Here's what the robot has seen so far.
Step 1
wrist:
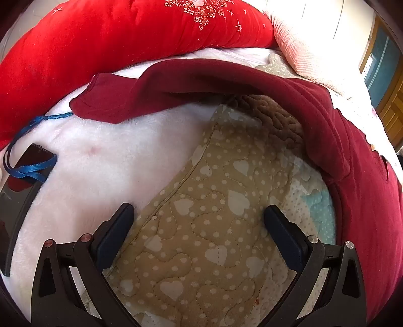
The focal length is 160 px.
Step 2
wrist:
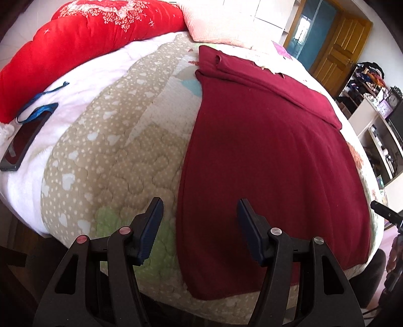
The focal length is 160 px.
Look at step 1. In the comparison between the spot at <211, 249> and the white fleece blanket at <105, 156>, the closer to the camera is the spot at <211, 249>.
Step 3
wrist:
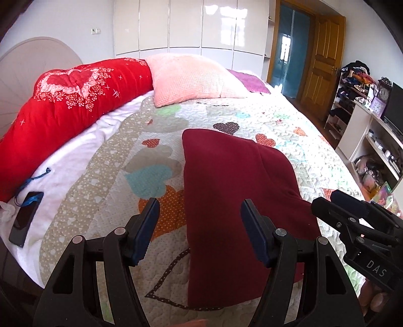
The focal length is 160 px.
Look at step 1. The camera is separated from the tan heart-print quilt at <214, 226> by 0.094 metres.
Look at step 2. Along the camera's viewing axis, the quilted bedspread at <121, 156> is 0.158 metres out.
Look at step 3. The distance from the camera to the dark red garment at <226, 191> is 0.205 metres.
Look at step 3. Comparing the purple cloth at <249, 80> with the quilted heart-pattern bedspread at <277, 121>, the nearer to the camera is the quilted heart-pattern bedspread.
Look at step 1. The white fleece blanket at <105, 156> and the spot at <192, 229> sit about 0.108 metres from each other.
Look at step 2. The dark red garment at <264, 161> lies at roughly 0.187 metres from the camera.
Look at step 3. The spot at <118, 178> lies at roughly 0.313 metres from the camera.
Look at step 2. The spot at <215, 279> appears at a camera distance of 0.108 metres.
